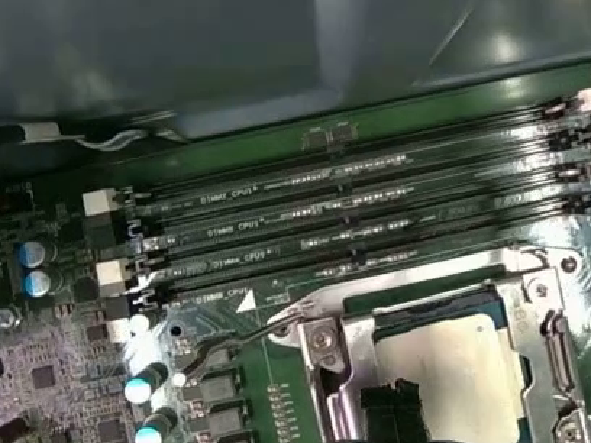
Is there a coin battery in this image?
nope
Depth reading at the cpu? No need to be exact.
The camera is separated from the cpu by 173 mm.
